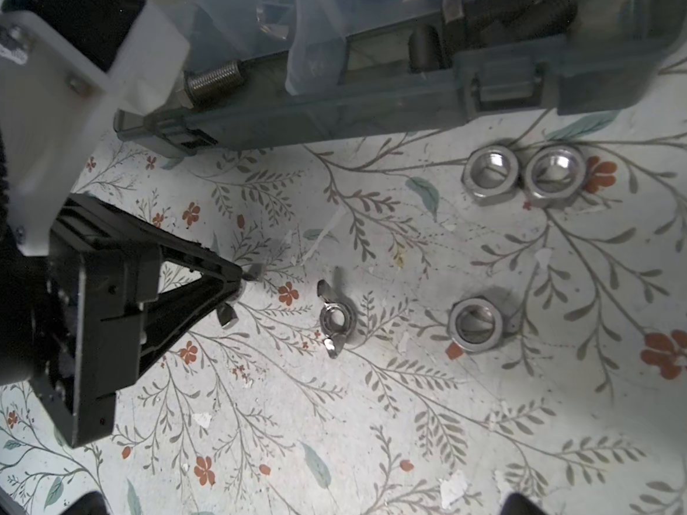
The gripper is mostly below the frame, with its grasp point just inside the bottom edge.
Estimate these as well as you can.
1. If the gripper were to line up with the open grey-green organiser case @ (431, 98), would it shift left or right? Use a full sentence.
To grasp the open grey-green organiser case @ (431, 98), the jaws have to slide right.
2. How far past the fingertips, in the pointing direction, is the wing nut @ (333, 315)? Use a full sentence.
The gripper's remaining advance to be level with the wing nut @ (333, 315) is 135 mm.
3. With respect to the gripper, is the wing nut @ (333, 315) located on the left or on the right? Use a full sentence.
To line up with the wing nut @ (333, 315), the gripper must shift right.
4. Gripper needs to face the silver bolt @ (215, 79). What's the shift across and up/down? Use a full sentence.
Relative to where the gripper currently aims, the silver bolt @ (215, 79) lies 58 mm to the left and 87 mm up.
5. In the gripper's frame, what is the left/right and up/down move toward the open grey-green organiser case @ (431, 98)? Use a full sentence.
To center the open grey-green organiser case @ (431, 98) on the tool axis, the gripper moves 58 mm to the right and 80 mm up.
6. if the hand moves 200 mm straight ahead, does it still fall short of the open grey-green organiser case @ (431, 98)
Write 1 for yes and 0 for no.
0
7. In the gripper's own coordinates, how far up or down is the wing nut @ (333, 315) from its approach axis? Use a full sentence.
The up/down offset of the wing nut @ (333, 315) from the tool axis, in the gripper's own frame, is 27 mm down.
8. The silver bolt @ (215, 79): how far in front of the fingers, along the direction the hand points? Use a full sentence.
The gripper's remaining advance to be level with the silver bolt @ (215, 79) is 247 mm.
